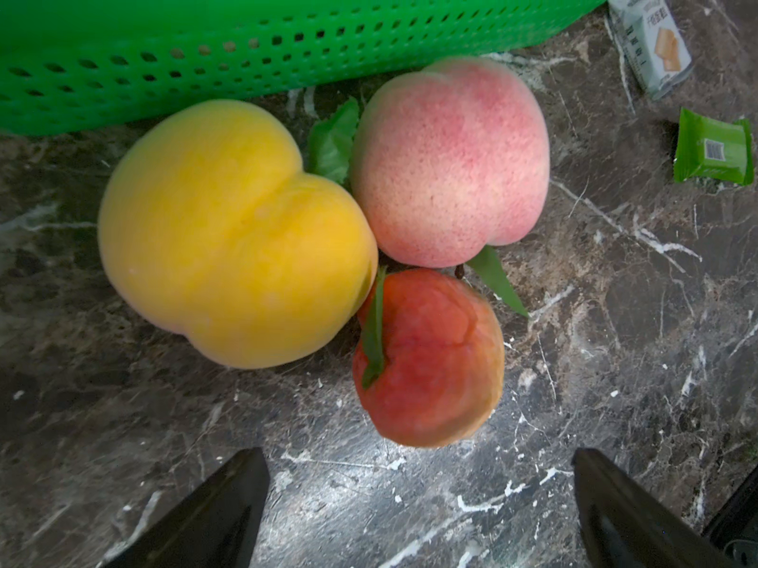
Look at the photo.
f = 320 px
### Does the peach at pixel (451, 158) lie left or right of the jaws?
That's right.

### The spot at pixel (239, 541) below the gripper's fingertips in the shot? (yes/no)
Yes.

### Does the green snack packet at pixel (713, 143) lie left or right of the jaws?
That's right.

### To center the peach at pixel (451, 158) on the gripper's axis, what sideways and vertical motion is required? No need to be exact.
The alignment correction needed for the peach at pixel (451, 158) in the tool frame is 0.01 meters to the right and 0.07 meters up.

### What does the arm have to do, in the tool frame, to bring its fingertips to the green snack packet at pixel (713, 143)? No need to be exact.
Shift 0.23 meters to the right, 0.07 meters up and 0.21 meters forward.

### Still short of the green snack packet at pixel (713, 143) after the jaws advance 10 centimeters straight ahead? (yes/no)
yes

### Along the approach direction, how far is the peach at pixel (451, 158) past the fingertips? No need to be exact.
0.05 meters or so.

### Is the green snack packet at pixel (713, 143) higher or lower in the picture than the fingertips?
In the picture, the green snack packet at pixel (713, 143) appears higher than the fingertips.

